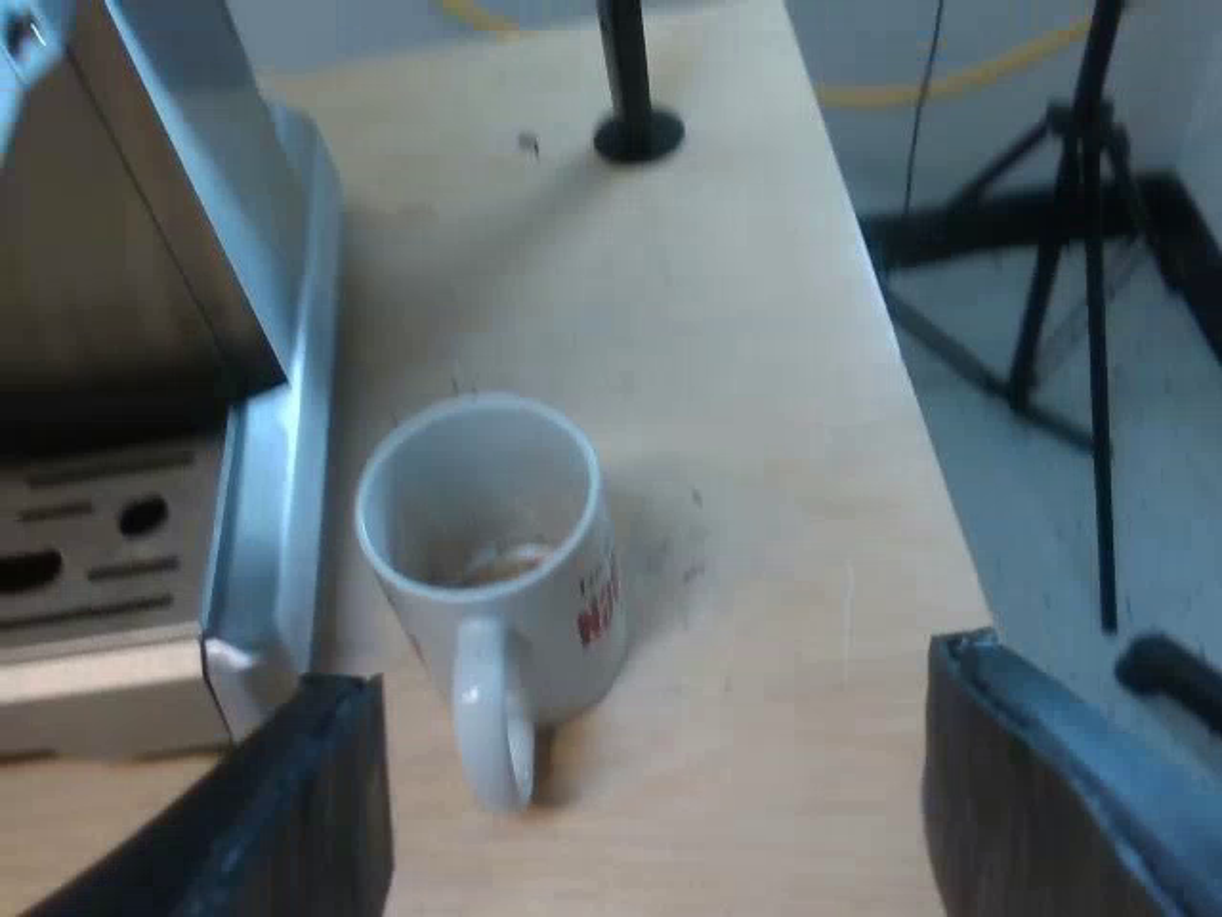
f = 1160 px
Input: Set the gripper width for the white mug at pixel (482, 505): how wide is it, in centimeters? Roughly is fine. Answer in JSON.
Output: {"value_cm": 7}
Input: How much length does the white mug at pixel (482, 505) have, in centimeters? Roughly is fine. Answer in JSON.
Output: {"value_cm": 12}
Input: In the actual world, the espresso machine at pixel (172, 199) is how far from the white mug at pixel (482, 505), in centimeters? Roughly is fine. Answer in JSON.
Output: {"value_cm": 15}
